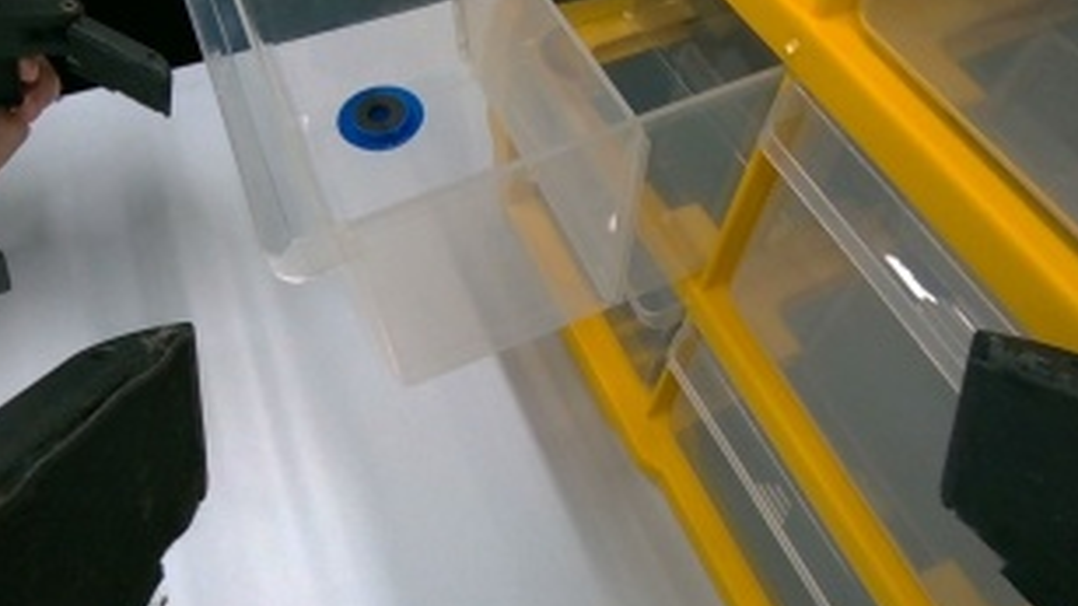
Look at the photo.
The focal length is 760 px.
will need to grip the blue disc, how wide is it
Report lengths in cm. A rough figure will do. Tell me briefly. About 3 cm across.
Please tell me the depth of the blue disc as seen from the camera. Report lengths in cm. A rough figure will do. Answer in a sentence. The depth is 25 cm.
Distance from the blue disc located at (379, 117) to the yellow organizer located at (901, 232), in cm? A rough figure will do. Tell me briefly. Around 17 cm.
